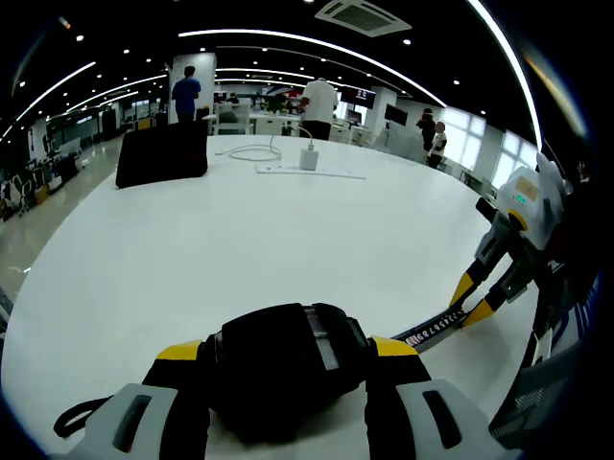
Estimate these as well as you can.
Euclidean the surface at column 134, row 188–the black tape measure case located at column 282, row 368: 46 cm.
the black tape measure case located at column 282, row 368 observed depth: 6 cm.
d_depth(the surface at column 325, row 119, the surface at column 344, row 195): 210 cm.
the surface at column 328, row 225/the surface at column 260, row 115 closer to camera: The surface at column 328, row 225.
